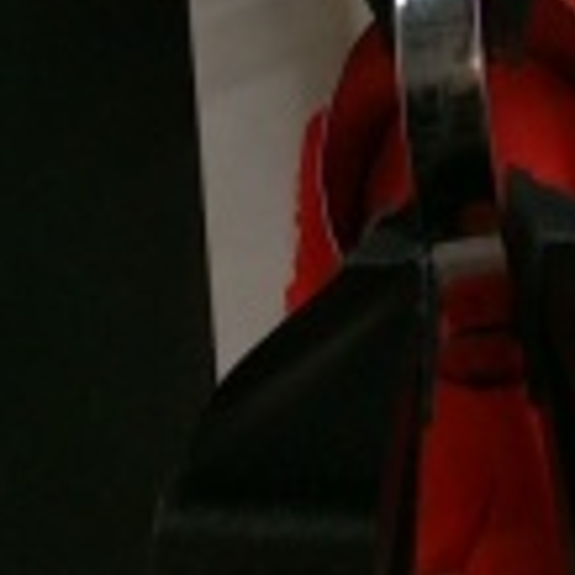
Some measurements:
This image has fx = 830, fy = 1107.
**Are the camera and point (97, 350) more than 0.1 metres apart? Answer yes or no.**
Yes

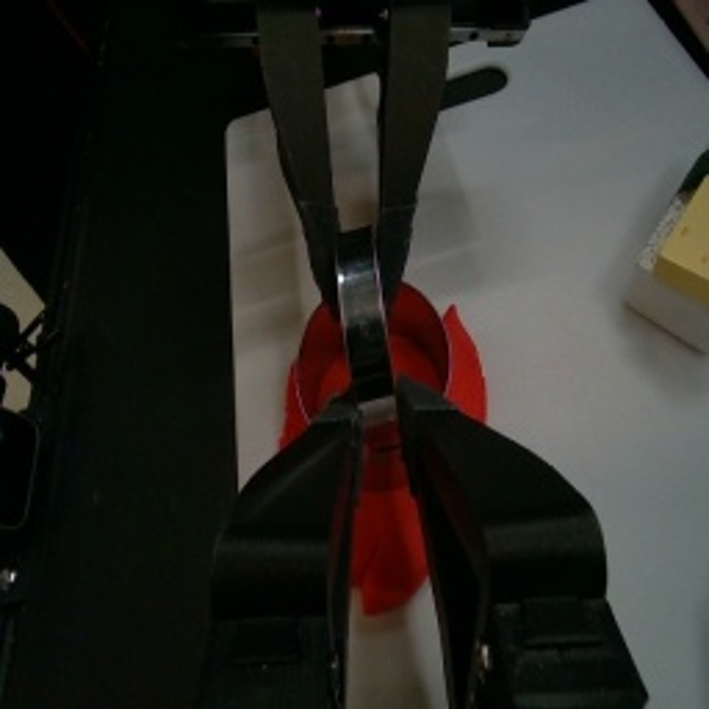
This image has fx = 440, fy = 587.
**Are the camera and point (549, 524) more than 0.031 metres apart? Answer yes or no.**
Yes

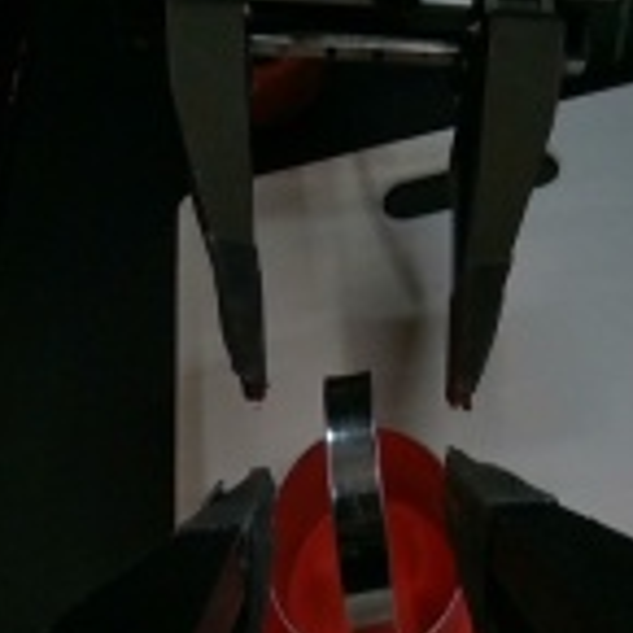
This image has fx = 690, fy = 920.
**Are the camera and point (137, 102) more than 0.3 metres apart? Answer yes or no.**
Yes

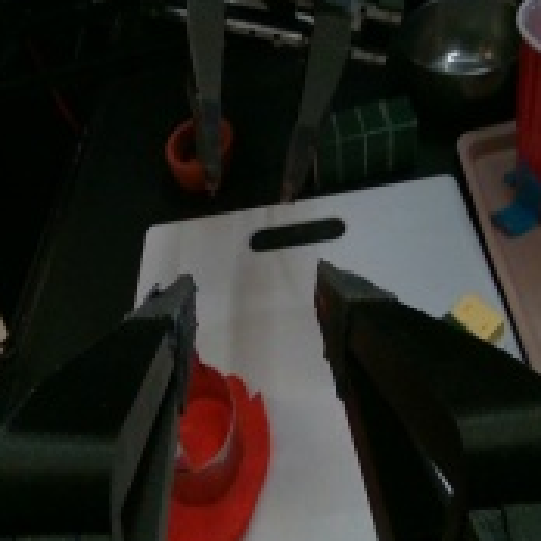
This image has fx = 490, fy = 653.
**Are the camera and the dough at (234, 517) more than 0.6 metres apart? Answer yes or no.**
No

